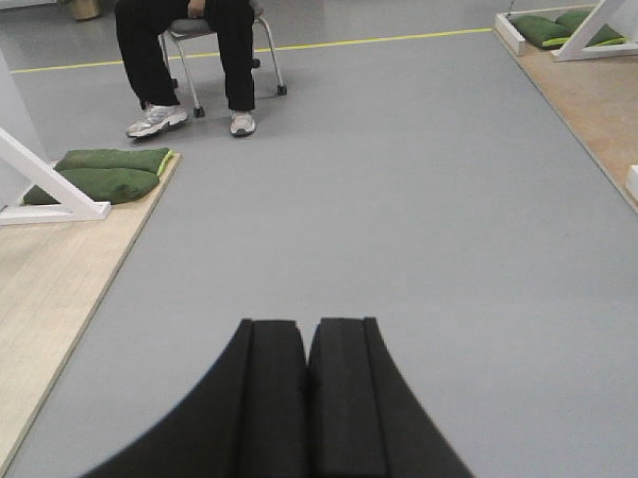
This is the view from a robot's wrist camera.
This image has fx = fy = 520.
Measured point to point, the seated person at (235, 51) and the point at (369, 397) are 2.39 m apart.
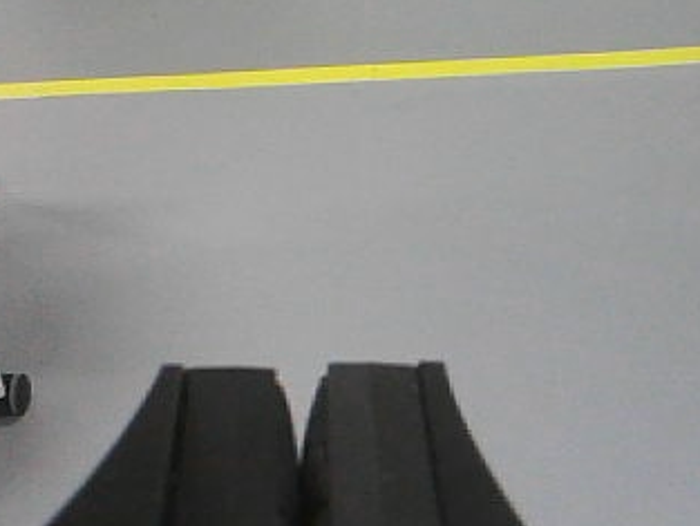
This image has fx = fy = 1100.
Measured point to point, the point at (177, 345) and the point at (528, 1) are 1.01 m apart.
